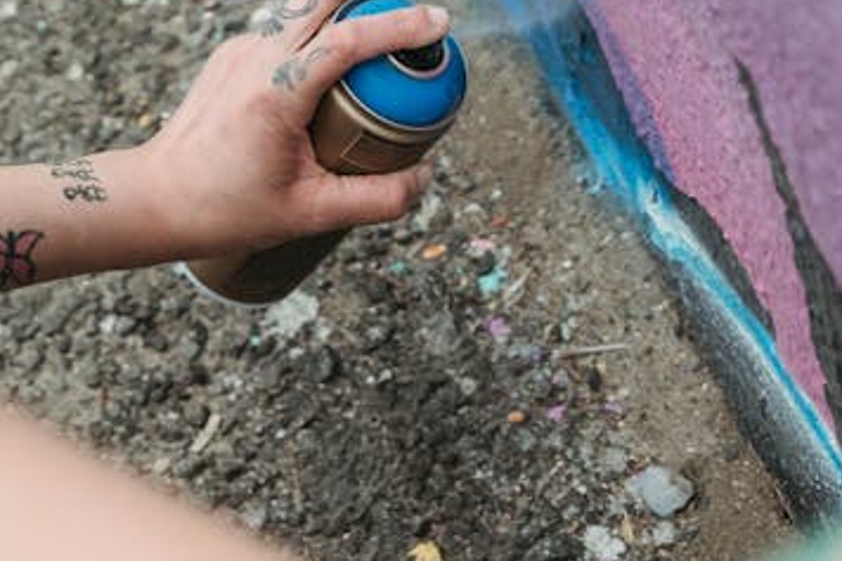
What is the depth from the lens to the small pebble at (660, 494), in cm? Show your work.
Opposite edges: (637, 472), (684, 509)
Real size across the view ~ 7.4 cm
Size in pixels = sqrt((684 - 637)**2 + (509 - 472)**2) = 60 px
Focal length ~ 1700 px
Depth = focal length * real size / size in pixels = 1700 * 7.4 / 60 = 209.7 cm
